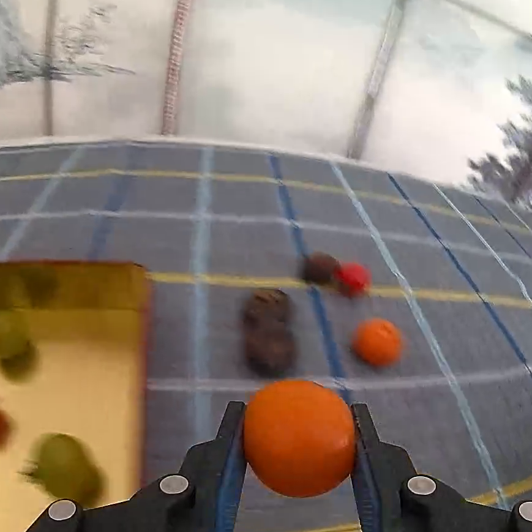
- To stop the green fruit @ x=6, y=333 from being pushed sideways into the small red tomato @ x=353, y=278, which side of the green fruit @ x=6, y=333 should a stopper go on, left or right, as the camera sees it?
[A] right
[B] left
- A
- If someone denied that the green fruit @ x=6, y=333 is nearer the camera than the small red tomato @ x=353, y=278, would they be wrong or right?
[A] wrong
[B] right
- A
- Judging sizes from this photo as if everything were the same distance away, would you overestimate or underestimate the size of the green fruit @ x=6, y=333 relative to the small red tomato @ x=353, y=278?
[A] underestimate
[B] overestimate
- B
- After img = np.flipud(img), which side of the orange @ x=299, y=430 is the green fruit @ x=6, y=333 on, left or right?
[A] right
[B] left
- B
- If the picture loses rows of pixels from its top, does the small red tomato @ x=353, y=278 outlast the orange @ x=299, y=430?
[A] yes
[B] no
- B
